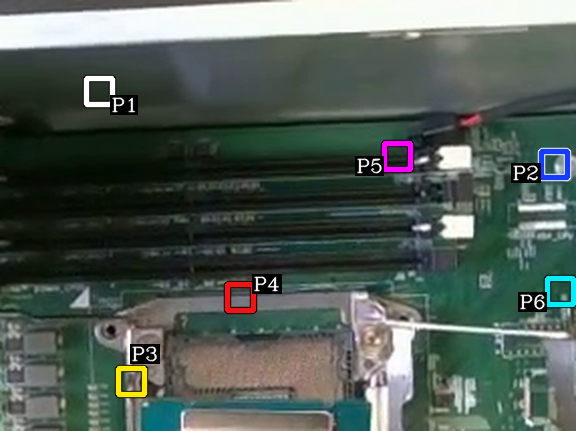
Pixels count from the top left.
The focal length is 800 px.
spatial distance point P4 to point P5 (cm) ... 6.7
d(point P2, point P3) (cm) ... 15.3
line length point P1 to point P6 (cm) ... 15.9
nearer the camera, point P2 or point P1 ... point P1
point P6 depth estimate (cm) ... 26.5
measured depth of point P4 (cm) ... 25.4
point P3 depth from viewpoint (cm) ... 24.9
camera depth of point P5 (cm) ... 25.7
